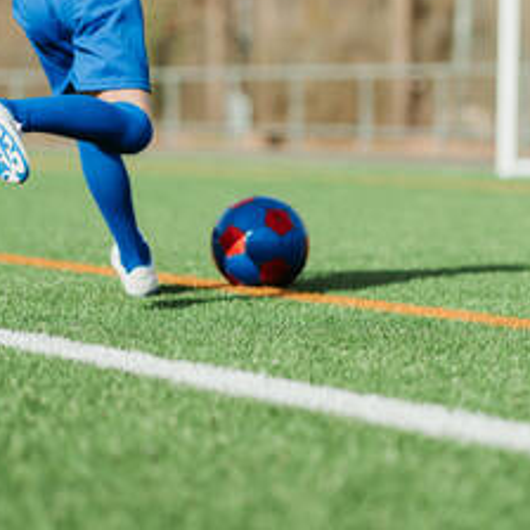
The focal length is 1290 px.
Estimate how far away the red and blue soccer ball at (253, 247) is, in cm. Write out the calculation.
Opposite edges: (210, 242), (309, 242)
Physical size ~ 33.7 cm
Size in the image = 309 - 210 = 99 px
Distance = focal length * physical size / size in the image = 1290 * 33.7 / 99 = 439.1 cm
